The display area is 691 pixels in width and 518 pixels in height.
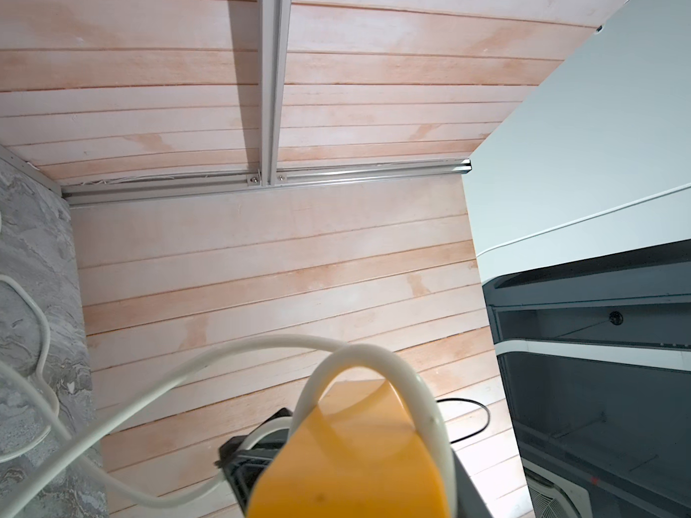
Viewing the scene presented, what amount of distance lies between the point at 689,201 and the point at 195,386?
1824mm

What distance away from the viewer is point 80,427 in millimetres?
566

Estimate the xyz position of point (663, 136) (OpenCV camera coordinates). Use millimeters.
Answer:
(1283, -463, 1245)

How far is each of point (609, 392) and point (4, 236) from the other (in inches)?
127.12

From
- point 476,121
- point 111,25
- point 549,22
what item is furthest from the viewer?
point 476,121

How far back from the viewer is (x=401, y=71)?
1.841 feet

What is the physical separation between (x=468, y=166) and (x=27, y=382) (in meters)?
0.97

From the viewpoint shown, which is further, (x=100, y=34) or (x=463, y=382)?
(x=463, y=382)

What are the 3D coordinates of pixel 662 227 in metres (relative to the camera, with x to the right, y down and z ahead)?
(1.381, -0.128, 1.328)

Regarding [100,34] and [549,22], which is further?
[549,22]

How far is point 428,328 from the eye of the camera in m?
0.87

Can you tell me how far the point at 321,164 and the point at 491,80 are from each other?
15.63 inches

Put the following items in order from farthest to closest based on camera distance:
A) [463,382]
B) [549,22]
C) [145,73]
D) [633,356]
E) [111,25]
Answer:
[633,356] > [463,382] > [549,22] > [145,73] > [111,25]

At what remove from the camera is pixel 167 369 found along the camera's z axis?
713mm

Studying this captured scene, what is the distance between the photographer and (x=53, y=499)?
47.4cm

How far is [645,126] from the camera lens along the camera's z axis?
4.245 ft

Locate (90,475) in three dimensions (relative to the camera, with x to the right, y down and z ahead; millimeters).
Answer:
(-404, 325, 560)

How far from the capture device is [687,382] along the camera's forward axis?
1861 millimetres

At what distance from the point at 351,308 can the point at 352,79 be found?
473mm

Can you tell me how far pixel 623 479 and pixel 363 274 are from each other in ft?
7.93

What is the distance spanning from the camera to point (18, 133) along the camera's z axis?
528mm

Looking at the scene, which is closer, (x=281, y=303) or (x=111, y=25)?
(x=111, y=25)

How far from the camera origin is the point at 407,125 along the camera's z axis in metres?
0.72
